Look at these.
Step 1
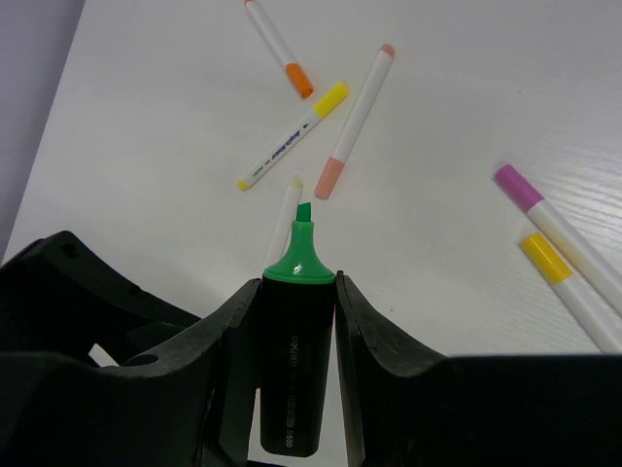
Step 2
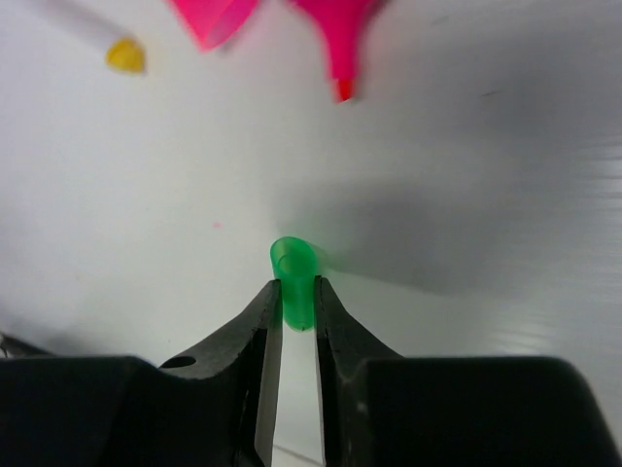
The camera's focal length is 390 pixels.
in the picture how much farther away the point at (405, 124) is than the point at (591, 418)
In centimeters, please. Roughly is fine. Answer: I'd say 8 cm.
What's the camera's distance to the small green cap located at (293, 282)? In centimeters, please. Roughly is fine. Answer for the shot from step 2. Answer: 15 cm.
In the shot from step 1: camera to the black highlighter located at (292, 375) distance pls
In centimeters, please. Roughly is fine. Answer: Close to 14 cm.
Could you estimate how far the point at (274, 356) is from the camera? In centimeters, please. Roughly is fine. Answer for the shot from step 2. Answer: Approximately 11 cm.
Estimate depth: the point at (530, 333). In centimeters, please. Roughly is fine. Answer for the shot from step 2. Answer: The depth is 13 cm.
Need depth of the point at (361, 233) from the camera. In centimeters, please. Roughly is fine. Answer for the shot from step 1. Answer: 28 cm, roughly.
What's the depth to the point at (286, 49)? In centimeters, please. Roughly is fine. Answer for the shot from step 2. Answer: 12 cm from the camera.
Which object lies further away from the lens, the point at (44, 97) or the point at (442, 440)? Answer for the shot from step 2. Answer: I'd go with the point at (44, 97).
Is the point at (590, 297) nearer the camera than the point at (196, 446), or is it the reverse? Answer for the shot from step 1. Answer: The point at (196, 446) is closer to the camera.
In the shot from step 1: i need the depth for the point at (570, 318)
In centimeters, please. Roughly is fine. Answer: Somewhere near 22 cm.
